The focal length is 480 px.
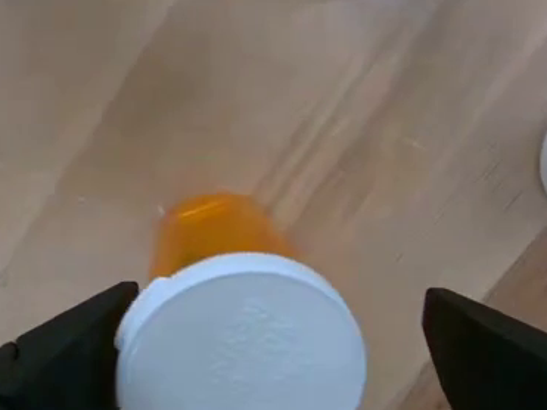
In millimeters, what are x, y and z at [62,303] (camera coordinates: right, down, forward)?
(-64, 30, 140)

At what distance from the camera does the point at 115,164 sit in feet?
0.436

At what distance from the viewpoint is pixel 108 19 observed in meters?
0.124

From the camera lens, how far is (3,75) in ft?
0.401

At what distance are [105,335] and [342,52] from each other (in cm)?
9.8

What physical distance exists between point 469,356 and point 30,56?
12.5 centimetres

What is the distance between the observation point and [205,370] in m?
0.079

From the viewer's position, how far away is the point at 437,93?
0.473 feet

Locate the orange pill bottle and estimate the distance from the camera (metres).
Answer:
[242, 357], 0.080 metres

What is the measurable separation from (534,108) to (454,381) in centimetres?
9.6

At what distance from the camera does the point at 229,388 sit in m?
0.080

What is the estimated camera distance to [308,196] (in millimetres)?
145

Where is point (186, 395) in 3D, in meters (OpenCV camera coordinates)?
(-0.015, 0.033, 0.079)

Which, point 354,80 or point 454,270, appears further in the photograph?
point 454,270

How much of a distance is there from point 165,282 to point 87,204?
2.61 inches

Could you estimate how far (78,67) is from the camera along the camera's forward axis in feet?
0.410

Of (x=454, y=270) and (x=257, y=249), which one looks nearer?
(x=257, y=249)

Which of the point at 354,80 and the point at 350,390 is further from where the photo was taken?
the point at 354,80
